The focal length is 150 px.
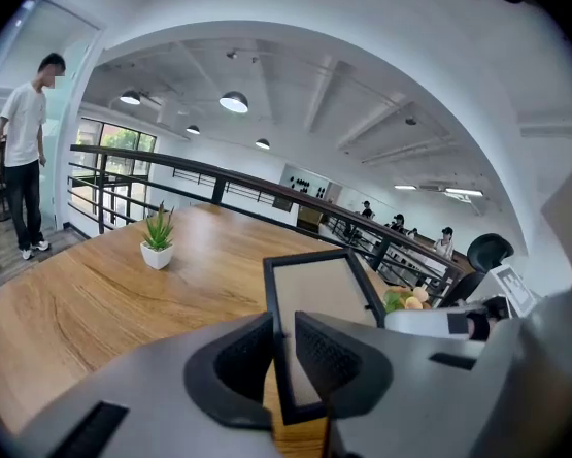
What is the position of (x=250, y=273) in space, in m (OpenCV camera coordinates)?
(-0.087, 0.111, 0.369)

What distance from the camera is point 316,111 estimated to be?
366.9 centimetres

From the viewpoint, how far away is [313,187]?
6168mm

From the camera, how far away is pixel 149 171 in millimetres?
4261

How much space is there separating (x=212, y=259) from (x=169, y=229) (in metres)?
0.135

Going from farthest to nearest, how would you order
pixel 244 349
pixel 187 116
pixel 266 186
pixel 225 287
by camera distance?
pixel 187 116, pixel 266 186, pixel 225 287, pixel 244 349

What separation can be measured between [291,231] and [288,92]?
13.388ft

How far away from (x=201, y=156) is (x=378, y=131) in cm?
594.9

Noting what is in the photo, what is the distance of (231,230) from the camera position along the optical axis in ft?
1.936

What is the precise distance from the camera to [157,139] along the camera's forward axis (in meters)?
3.989

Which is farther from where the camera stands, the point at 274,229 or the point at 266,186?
the point at 266,186

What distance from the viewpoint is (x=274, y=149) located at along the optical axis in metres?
5.307

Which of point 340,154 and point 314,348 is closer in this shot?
point 314,348

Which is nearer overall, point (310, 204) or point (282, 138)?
point (310, 204)

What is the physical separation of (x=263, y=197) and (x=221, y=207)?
17.125ft

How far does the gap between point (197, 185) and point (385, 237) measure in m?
6.335

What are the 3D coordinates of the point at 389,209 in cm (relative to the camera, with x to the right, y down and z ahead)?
(410.6, -79.6, 556.2)

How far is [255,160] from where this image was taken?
5.571 meters

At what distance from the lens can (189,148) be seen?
513.8 cm

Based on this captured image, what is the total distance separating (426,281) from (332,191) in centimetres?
494.0

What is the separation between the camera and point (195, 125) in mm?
4481

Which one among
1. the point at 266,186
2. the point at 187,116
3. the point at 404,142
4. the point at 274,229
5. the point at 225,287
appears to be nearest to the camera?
the point at 225,287

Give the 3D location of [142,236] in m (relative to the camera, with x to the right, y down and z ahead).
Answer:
(-0.378, 0.016, 0.322)
